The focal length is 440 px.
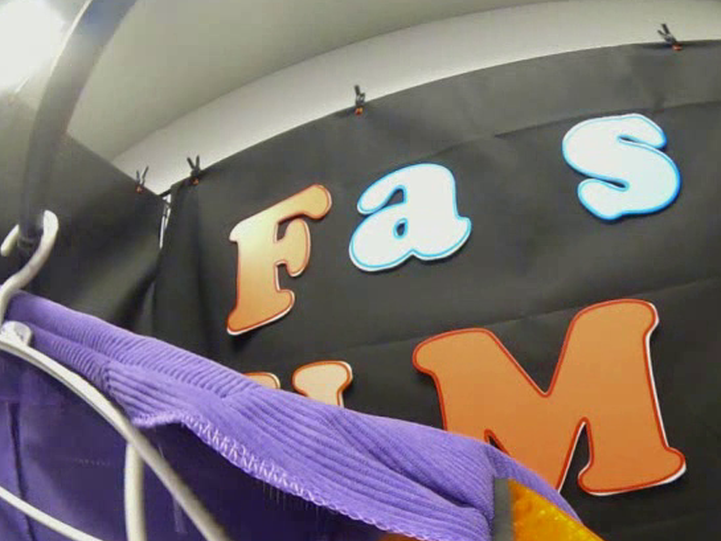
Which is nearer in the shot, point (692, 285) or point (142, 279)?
point (692, 285)

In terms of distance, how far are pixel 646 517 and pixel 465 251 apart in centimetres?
52.8

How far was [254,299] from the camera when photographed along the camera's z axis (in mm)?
782

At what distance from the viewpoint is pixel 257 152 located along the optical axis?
3.154 ft

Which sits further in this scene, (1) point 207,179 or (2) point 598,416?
(1) point 207,179

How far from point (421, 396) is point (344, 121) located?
69.8cm

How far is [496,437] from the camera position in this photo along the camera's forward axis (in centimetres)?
50.0

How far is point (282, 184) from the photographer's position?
907 millimetres

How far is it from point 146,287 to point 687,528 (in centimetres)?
103.3

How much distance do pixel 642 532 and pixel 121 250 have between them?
1.055 metres

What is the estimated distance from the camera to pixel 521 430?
0.490m

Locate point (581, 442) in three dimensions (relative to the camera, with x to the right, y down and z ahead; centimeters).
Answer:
(27.3, 25.4, 44.8)

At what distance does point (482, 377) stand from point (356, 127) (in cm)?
66.4

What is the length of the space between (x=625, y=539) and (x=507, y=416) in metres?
0.266

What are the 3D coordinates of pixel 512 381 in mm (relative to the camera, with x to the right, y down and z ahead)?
(199, 170, 523)

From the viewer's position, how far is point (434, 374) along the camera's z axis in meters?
0.577

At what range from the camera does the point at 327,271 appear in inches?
29.40

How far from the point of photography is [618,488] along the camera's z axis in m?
0.397

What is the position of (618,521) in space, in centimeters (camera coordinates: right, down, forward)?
(31.1, 37.6, 38.3)

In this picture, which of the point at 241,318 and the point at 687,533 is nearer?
the point at 687,533

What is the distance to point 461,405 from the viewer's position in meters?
0.542
